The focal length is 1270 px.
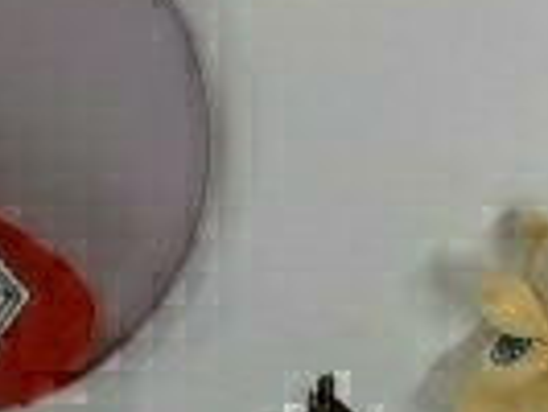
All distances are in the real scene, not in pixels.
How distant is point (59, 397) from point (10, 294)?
0.068 meters

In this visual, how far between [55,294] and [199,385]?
81 mm

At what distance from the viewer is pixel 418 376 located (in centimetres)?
56.2

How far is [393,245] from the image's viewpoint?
1.849 ft

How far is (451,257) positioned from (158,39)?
162 millimetres

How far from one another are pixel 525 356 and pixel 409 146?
0.106 meters

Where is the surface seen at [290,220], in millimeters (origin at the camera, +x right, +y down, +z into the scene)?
(7, 6, 564)

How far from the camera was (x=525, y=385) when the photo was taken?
56.0cm

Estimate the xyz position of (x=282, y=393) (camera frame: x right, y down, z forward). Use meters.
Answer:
(0.004, 0.083, 0.561)

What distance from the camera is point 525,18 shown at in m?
0.568

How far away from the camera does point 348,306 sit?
562 millimetres

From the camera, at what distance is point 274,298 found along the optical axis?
56.2cm

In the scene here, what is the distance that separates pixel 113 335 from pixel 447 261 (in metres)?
0.151

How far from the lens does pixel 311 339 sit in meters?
0.562

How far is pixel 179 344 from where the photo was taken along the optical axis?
0.561 m

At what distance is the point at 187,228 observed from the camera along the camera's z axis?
559 mm

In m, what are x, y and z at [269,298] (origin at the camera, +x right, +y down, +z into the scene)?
(-0.002, 0.041, 0.562)

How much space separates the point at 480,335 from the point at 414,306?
0.032 m
